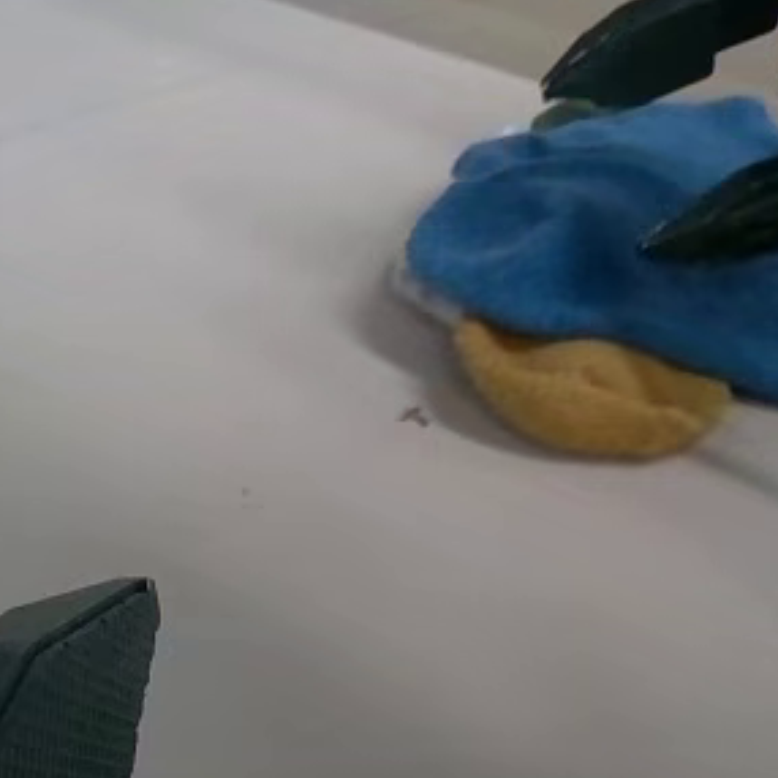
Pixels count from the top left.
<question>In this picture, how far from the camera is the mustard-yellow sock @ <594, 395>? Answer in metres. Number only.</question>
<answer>0.252</answer>
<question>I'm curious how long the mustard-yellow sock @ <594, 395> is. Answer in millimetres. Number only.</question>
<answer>64</answer>
